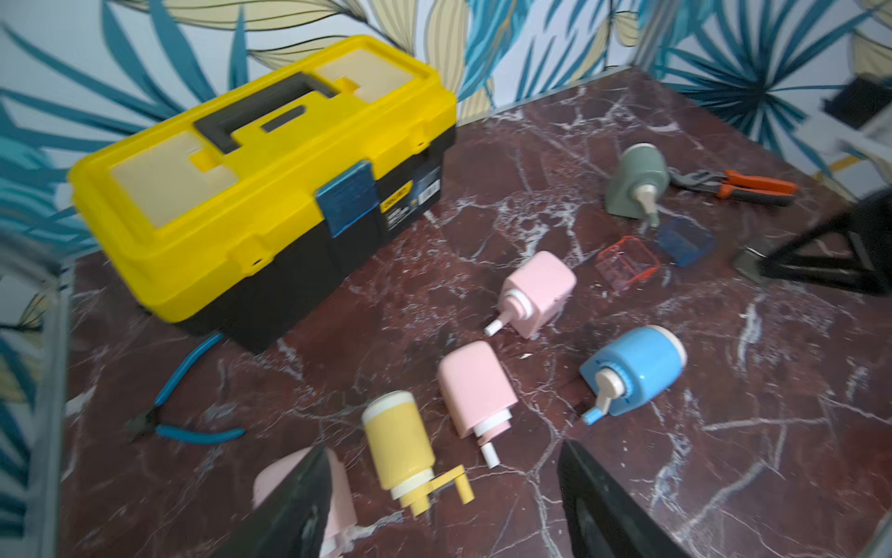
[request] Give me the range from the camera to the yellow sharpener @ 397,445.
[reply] ~25.1 cm
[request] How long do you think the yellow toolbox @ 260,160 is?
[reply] ~34.7 cm
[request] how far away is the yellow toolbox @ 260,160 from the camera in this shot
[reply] ~27.4 cm
